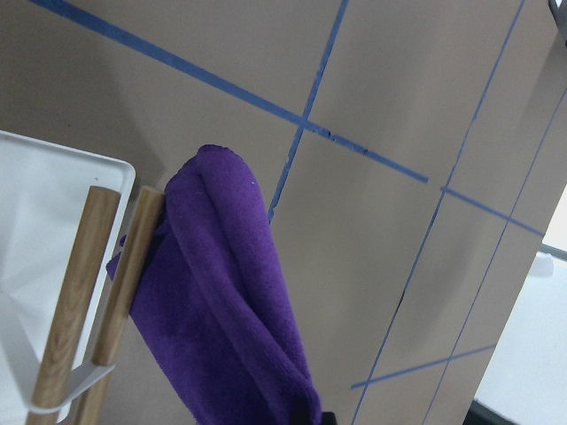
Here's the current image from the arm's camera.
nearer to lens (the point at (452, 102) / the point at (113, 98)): The point at (113, 98).
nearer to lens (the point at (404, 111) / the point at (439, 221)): The point at (404, 111).
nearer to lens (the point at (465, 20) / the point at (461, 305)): The point at (465, 20).
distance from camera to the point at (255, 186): 24.8 cm.
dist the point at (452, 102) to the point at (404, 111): 13.3 cm.
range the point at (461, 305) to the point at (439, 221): 34.8 cm.
